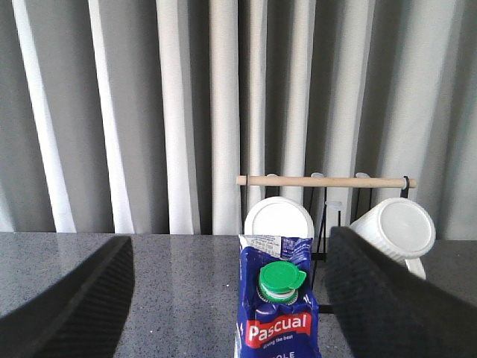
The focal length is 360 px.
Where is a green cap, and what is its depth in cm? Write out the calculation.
Location: (280, 277)
Edge pixels: (270, 300), (289, 262)
Span in the image = √((289 - 270)² + (300 - 262)²) = 42 px
Actual span ≈ 3.3 cm
Distance from the camera = focal length · actual span / span in the image = 360 · 3.3 / 42 = 28.3 cm
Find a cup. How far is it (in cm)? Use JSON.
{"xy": [398, 227], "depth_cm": 44.8}
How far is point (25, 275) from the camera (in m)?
0.594
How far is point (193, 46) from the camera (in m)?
0.609
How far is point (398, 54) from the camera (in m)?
0.595
